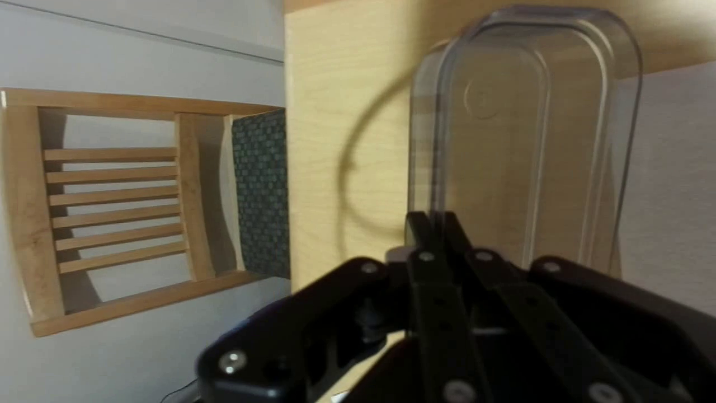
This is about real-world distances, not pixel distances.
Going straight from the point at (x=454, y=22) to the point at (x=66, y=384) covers 105 cm.
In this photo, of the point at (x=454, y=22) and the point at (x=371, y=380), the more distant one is the point at (x=454, y=22).
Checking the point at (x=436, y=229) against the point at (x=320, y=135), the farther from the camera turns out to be the point at (x=320, y=135).
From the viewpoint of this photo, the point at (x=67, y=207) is 84 cm away.
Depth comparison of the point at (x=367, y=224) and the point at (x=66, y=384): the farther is the point at (x=66, y=384).
